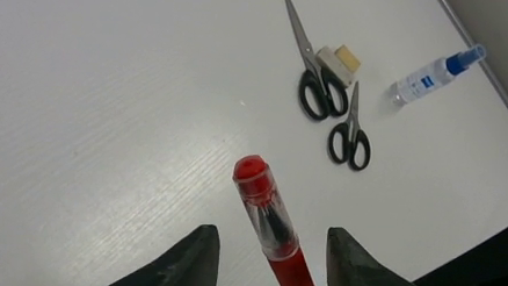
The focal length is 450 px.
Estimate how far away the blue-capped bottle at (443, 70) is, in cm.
52.4
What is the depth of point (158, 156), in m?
0.417
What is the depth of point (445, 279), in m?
0.175
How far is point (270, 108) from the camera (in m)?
0.493
